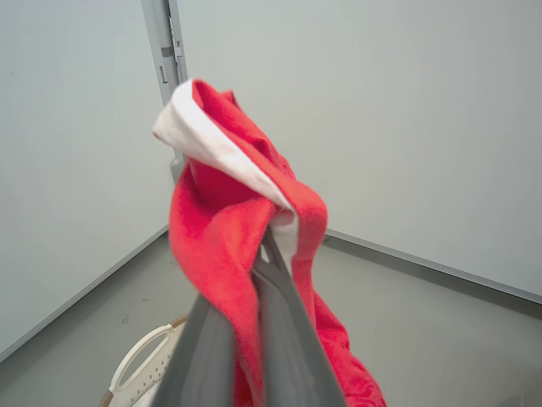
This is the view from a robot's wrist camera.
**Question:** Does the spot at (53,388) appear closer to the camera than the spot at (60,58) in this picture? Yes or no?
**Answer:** No.

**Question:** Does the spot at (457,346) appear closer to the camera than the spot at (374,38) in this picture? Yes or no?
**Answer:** No.

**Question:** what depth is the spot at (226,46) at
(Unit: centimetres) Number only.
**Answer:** 60.6

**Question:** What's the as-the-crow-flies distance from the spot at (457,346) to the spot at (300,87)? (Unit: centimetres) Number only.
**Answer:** 60.9

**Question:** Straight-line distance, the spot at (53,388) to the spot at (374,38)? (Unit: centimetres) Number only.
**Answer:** 86.6

